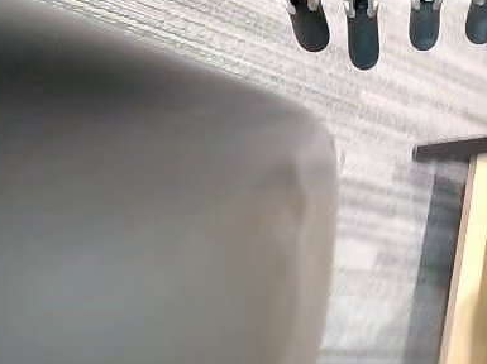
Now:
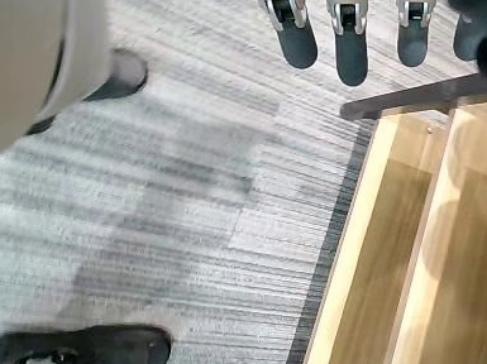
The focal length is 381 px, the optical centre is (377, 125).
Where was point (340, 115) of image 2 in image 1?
[413, 159]
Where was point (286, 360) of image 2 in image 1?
out of view
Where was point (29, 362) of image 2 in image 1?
out of view
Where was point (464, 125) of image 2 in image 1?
out of view
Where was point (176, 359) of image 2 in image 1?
out of view
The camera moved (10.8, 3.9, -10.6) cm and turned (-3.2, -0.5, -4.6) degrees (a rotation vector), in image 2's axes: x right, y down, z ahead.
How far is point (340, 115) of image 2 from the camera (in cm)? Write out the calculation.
Match in image 1: (413, 159)
Lens distortion: small
Without the rotation = (413, 159) rotated by (3.2, 0.5, 4.6) degrees = (414, 141)
Disparity in x = 414 - 340 = 74 px
Pixels from centre = 414 - 377 = 37 px
Depth = (focal length * move right - pixels from centre * move ahead) / disparity = (381 * 10.8 - 37 * (-10.6)) / 74 = (4114.8 - (-392.2)) / 74 = 4507 / 74 = 60.9 cm
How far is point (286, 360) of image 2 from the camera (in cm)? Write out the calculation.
Match in image 1: out of view, so can't triangulate
Depth: about 55.8 cm
